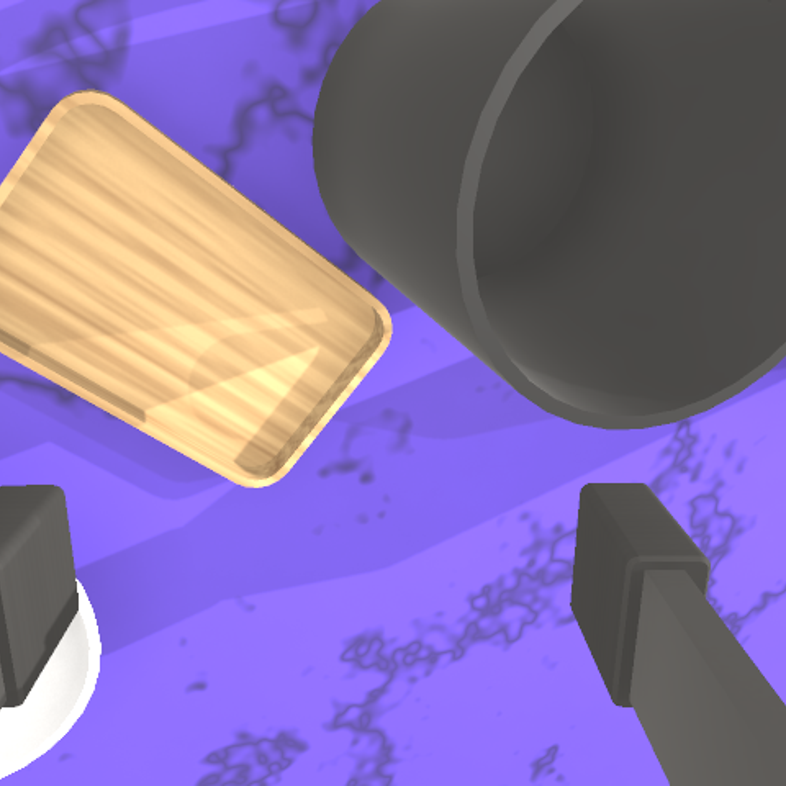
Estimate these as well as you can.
Operator: Compute the x-y correction (end-effector frame, no approach) needed to point the gripper at the tray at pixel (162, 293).
Options: left by 50 millimeters and up by 16 millimeters | right by 50 millimeters and up by 16 millimeters
Robot: left by 50 millimeters and up by 16 millimeters
Operator: Looking down the gripper's axis, how far ahead of the tips is the tray?
Options: 81 millimeters | 115 millimeters
Robot: 115 millimeters
Operator: If the gripper moves 80 millimeters in the direction it points, is it still short of the mug, or not?
Options: No | Yes
Robot: Yes
Operator: How far forward must the end effector still travel before its fingertips come level with the spot at pixel (257, 416)?
Options: 27 millimeters | 59 millimeters | 13 millimeters | 127 millimeters
Robot: 127 millimeters
Operator: Along the gripper's pointing direction, would the spot at pixel (757, 63) lie beyond a 200 millimeters advance?
Options: No | Yes
Robot: No
Operator: Which way, and how far, should the hand shift sideways to be centered on the mug?
Options: right by 78 millimeters | left by 78 millimeters
Robot: right by 78 millimeters
Operator: Need the left-right offset of the spot at pixel (257, 416) wrt the fingertips.
Options: right by 26 millimeters | left by 26 millimeters
Robot: left by 26 millimeters
Operator: In the gripper frame, how far must I translate up or down so I'm aligned with the mug?
Options: up by 45 millimeters | down by 45 millimeters
Robot: up by 45 millimeters
